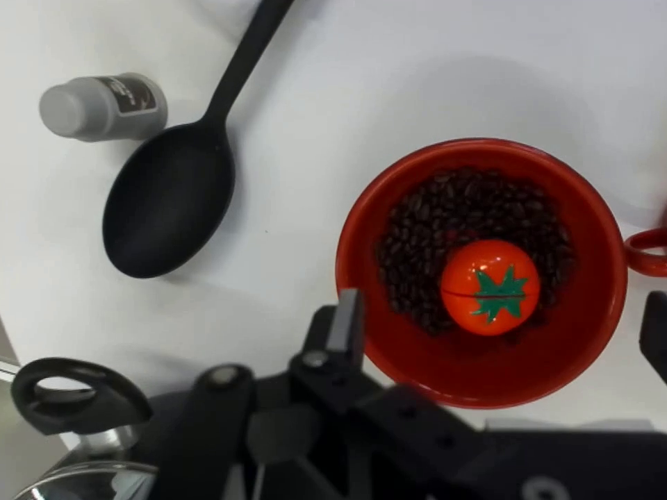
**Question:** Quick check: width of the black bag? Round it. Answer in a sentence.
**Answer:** I don't see the black bag anywhere in the frame.

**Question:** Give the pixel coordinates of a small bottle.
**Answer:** (119, 105)

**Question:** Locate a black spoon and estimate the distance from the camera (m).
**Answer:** (169, 197), 0.34 m

